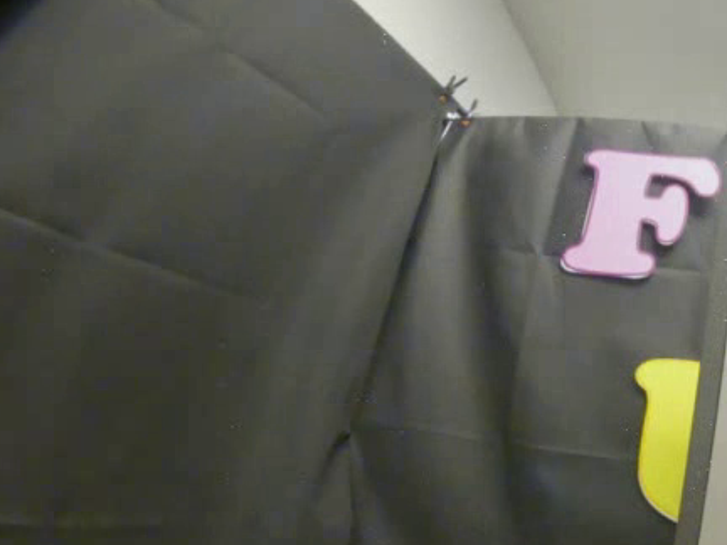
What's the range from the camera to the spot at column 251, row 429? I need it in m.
0.921 metres.

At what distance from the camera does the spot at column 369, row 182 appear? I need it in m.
1.182 metres.

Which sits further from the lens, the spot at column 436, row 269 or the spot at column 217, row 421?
The spot at column 436, row 269.

